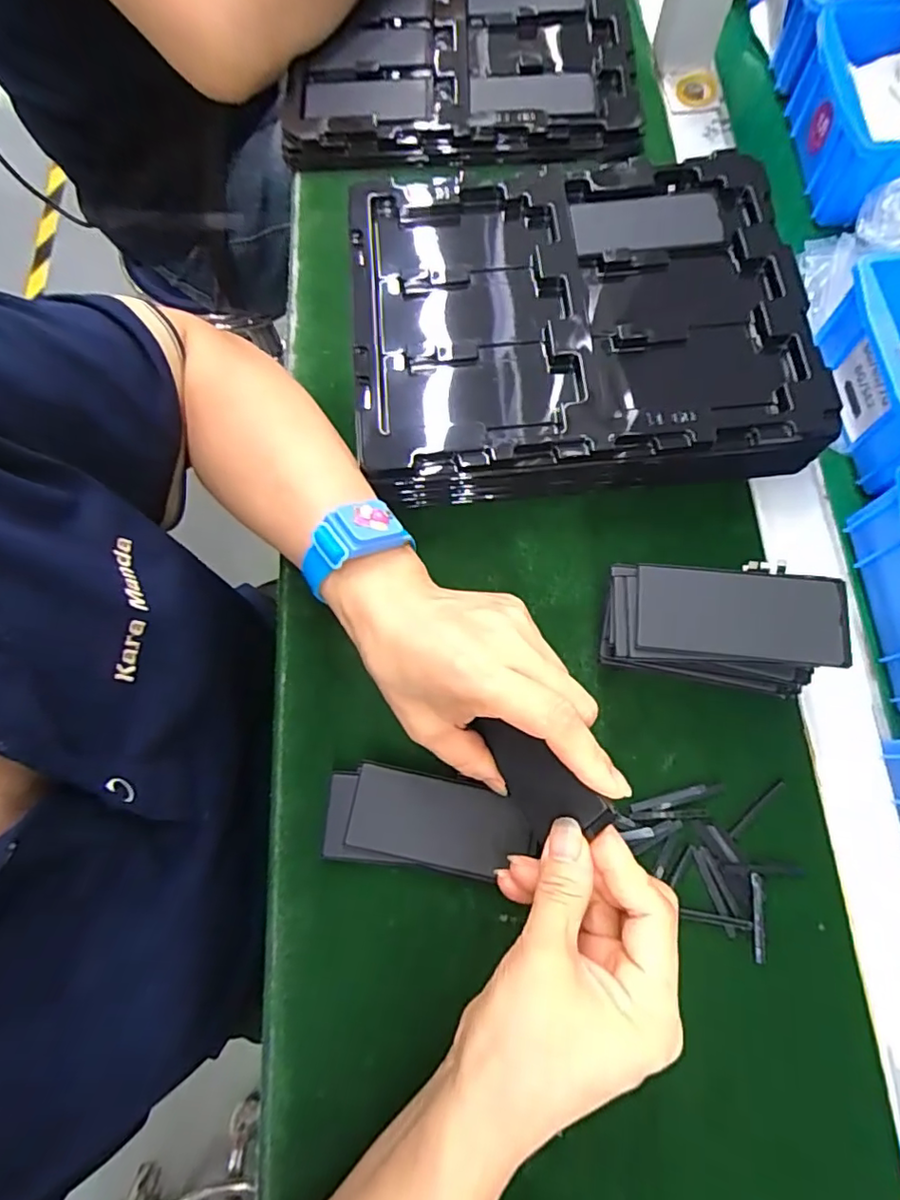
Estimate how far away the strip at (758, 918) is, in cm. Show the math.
Opposite edges: (756, 872), (760, 965)
Physical span ≈ 4.7 cm
Span in the image = √((760 − 756)² + (965 − 872)²) = 93 px
Focal length ≈ 560 px
Depth = focal length × physical span ÷ span in the image = 560 × 4.7 ÷ 93 = 28.3 cm
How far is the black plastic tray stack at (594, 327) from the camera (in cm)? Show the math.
Opposite edges: (354, 370), (830, 373)
Physical span ≈ 31.1 cm
Span in the image = √((830 − 354)² + (373 − 370)²) = 476 px
Depth = focal length × physical span ÷ span in the image = 560 × 31.1 ÷ 476 = 36.6 cm
